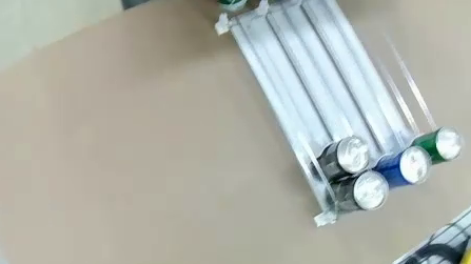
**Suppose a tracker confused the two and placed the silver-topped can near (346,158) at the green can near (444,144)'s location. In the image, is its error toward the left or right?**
Right.

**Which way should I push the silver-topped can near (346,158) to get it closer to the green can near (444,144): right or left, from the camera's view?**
Right.

